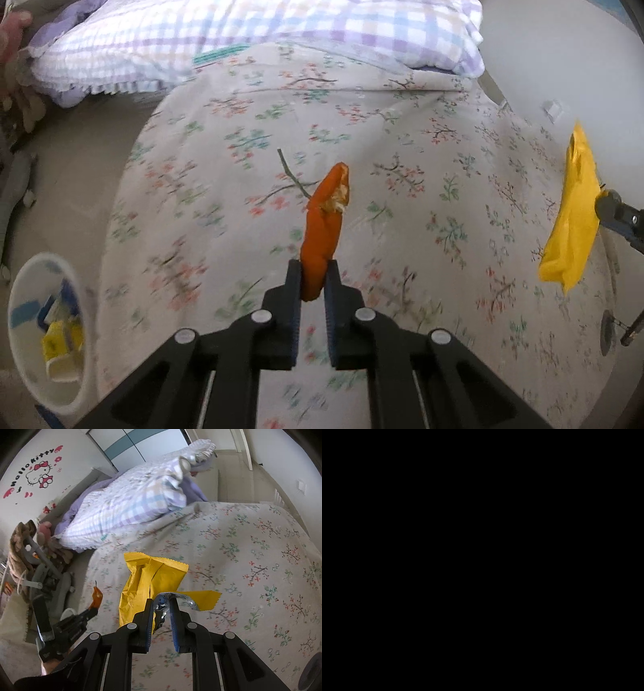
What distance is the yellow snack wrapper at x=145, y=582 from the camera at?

Along the camera's viewing axis, the yellow snack wrapper at x=145, y=582 is 13.2 centimetres out.

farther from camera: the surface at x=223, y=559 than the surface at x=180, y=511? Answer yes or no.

No

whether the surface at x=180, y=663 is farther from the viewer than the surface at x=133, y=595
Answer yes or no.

Yes

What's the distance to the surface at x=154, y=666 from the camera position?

The surface at x=154, y=666 has a depth from the camera of 18.3 centimetres.

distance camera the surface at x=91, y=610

The camera is separated from the surface at x=91, y=610 by 23.9 centimetres.

